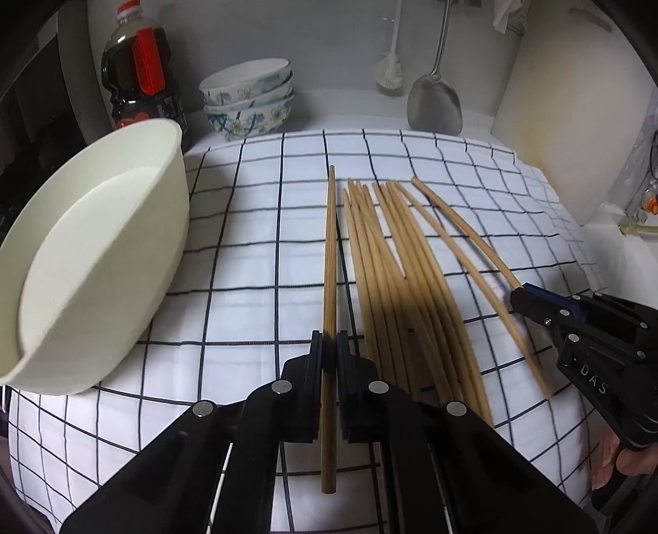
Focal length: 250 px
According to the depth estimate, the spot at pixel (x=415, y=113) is 0.278 metres from the camera.
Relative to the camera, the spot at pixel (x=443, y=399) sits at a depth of 0.122 metres.
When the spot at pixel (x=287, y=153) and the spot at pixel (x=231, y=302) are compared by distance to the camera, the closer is the spot at pixel (x=231, y=302).
